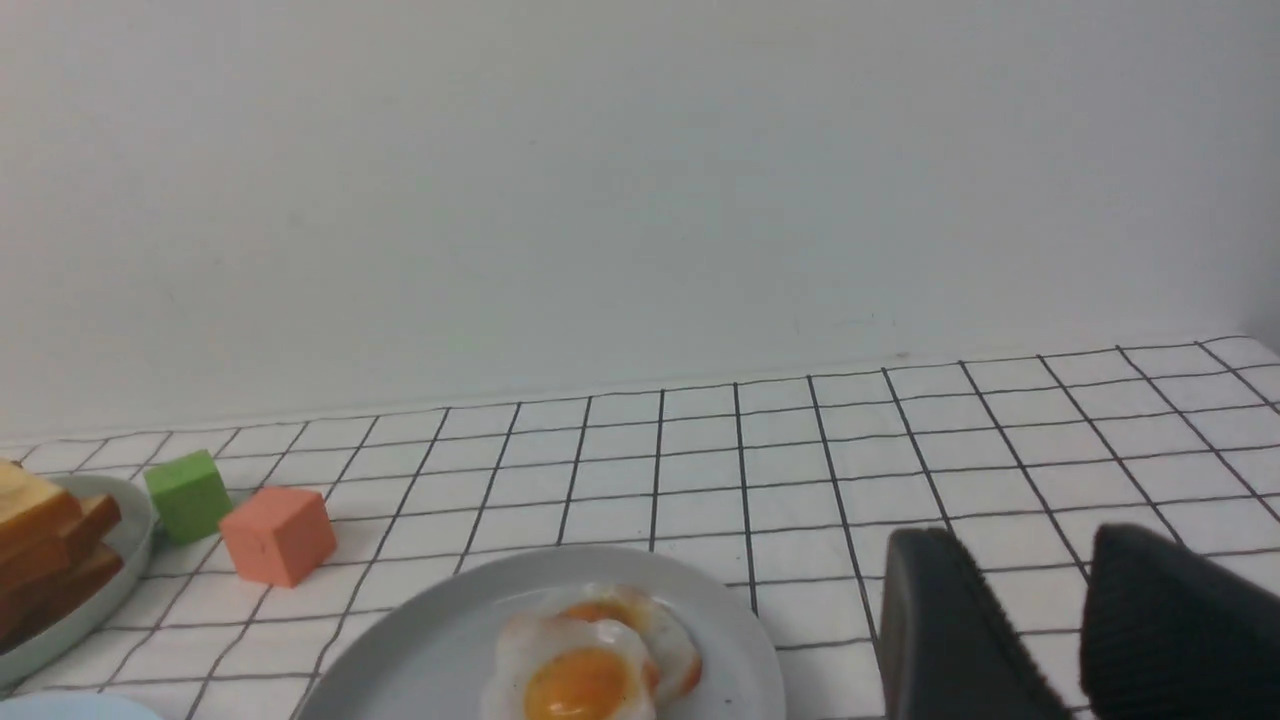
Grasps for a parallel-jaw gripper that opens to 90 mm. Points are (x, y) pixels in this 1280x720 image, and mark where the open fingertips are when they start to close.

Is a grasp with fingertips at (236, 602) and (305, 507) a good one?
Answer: Yes

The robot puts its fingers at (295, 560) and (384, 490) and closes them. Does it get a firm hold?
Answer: No

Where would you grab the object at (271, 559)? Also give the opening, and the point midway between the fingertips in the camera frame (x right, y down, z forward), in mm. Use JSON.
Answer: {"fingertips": [[260, 597], [345, 512]], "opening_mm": 69, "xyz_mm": [-181, 90, 467]}

